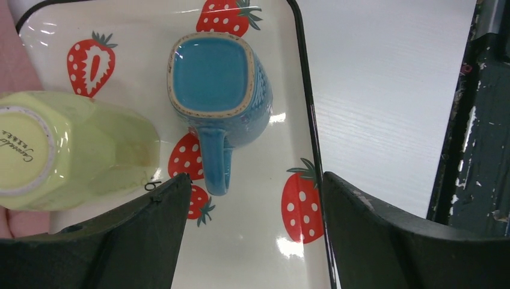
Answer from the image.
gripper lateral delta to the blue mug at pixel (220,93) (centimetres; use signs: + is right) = -2
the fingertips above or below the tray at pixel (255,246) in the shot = above
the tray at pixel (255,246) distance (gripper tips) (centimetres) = 12
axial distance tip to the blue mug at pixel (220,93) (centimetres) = 4
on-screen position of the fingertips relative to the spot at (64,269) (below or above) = above
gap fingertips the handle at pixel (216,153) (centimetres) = 4
